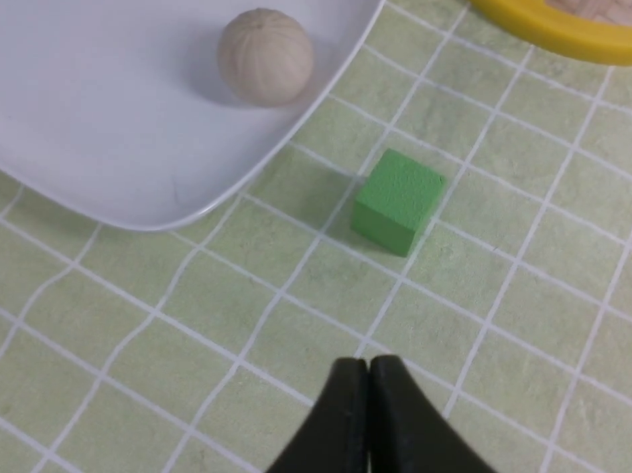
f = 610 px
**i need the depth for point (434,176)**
29 cm

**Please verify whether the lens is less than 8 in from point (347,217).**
no

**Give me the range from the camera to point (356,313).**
30 cm

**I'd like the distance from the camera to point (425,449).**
8 cm

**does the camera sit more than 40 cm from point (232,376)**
no

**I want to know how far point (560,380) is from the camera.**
29 cm

